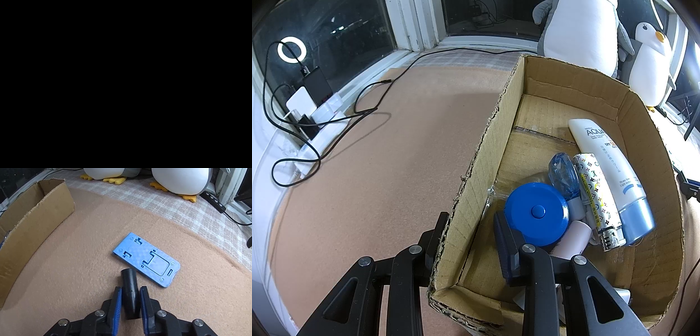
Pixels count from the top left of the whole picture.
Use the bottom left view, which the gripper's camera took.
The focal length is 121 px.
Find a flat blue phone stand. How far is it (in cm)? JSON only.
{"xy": [150, 264], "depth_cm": 13.6}
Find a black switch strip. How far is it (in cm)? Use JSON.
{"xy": [215, 201], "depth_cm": 19.3}
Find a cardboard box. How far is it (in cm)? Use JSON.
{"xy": [32, 229], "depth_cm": 13.1}
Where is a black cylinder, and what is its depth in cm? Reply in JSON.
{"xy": [129, 279], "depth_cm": 12.1}
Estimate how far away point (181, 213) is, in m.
0.18
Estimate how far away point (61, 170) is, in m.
0.38
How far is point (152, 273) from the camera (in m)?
0.13
